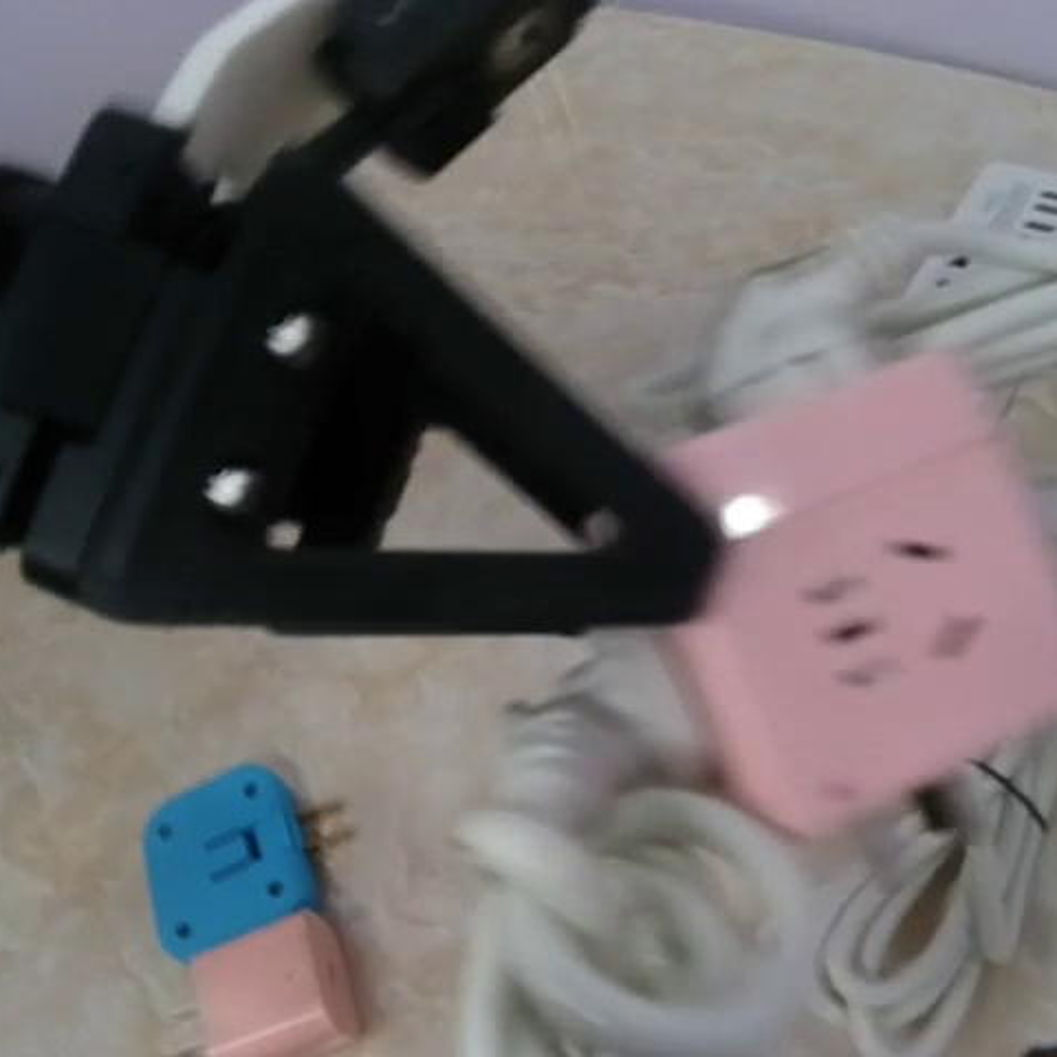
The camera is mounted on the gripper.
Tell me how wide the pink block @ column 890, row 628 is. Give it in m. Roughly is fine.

Maybe 0.06 m.

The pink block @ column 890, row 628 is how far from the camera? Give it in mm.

159 mm from the camera.

